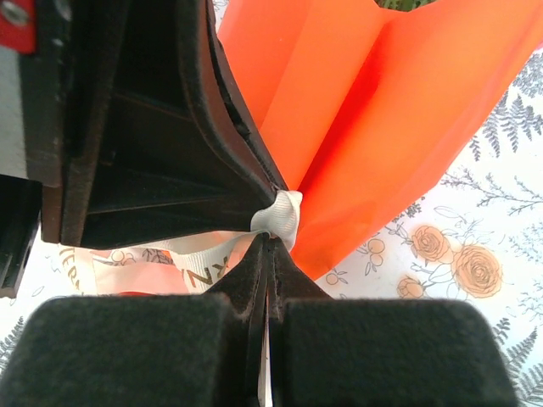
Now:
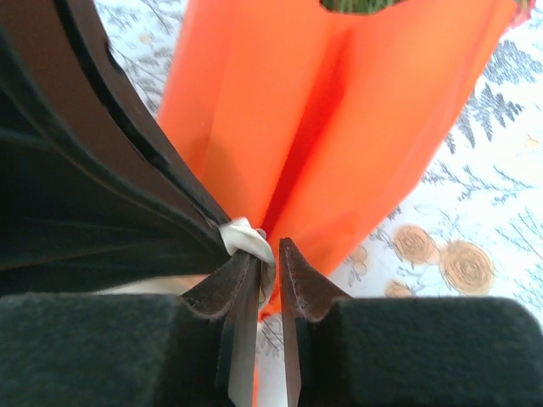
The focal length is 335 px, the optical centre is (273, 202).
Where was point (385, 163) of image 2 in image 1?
[418, 164]
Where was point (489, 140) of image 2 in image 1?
[514, 151]
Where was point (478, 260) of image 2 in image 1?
[488, 264]
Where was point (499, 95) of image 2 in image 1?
[529, 107]
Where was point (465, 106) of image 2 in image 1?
[494, 114]
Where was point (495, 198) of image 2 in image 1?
[512, 208]
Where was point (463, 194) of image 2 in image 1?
[482, 200]
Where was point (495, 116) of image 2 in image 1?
[523, 128]
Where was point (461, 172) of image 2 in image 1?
[483, 179]
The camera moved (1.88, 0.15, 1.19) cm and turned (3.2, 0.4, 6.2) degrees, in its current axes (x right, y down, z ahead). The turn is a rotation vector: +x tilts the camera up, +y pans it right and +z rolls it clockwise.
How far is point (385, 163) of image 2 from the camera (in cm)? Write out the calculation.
Match in image 1: (418, 164)
Lens distortion: small
With the camera's turn undone = (418, 164) rotated by (-3.2, -0.4, -6.2) degrees = (410, 168)
Disparity in x = 410 - 385 = 25 px
Pixels from centre = 410 - 273 = 137 px
Depth = (focal length * move right - pixels from centre * move ahead) / disparity = (335 * 1.88 - 137 * 1.19) / 25 = (629.8 - 163.03) / 25 = 466.77 / 25 = 18.7 cm
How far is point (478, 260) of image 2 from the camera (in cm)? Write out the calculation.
Match in image 1: (488, 264)
Lens distortion: small
With the camera's turn undone = (488, 264) rotated by (-3.2, -0.4, -6.2) degrees = (493, 259)
Disparity in x = 493 - 478 = 15 px
Pixels from centre = 493 - 273 = 220 px
Depth = (focal length * move right - pixels from centre * move ahead) / disparity = (335 * 1.88 - 220 * 1.19) / 15 = (629.8 - 261.8) / 15 = 368 / 15 = 24.5 cm
